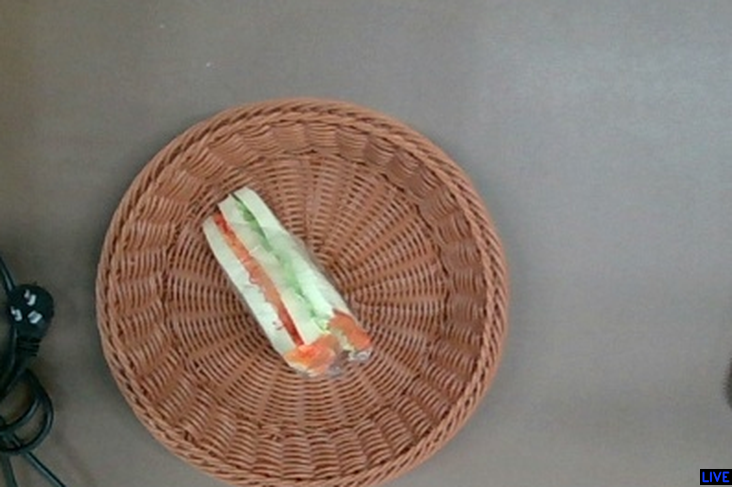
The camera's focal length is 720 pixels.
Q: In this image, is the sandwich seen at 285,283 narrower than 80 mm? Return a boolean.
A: true
